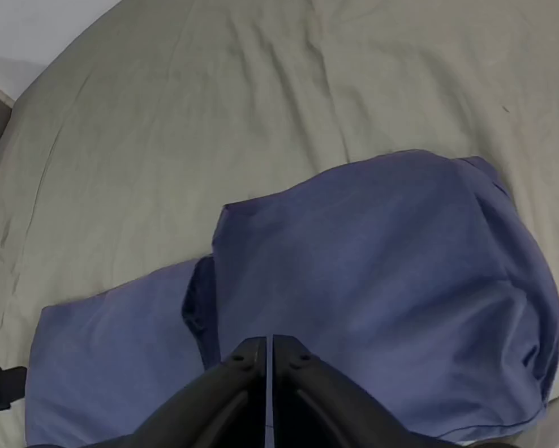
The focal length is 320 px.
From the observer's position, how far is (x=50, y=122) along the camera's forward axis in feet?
1.810

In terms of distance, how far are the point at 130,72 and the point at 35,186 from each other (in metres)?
0.259

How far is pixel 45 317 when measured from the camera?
11.43 inches

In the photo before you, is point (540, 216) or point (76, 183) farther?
point (76, 183)

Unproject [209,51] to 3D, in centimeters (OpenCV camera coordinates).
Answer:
(-9.2, -22.7, 37.7)

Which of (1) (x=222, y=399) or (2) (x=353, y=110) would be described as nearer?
(1) (x=222, y=399)

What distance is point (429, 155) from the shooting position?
0.650 ft

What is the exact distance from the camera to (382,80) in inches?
9.80

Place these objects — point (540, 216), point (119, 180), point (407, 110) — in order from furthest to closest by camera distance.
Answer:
point (119, 180) > point (407, 110) > point (540, 216)

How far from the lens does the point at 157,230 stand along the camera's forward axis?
0.925 ft

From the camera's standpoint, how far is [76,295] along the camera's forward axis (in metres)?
0.294

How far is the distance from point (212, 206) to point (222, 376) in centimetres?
19.9

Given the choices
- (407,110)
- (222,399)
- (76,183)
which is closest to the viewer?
(222,399)

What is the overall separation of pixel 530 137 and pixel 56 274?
0.486 meters

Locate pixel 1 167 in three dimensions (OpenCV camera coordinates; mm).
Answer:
(-717, -136, 617)

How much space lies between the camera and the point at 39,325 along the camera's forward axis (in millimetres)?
290

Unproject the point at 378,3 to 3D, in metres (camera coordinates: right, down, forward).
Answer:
(0.115, -0.245, 0.294)

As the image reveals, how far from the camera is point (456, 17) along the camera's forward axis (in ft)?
0.811

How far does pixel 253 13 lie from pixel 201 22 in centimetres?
10.5

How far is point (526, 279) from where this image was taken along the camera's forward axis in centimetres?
14.0

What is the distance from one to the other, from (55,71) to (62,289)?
32.32 inches

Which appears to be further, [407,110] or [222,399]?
[407,110]

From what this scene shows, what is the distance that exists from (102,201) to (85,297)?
0.114m
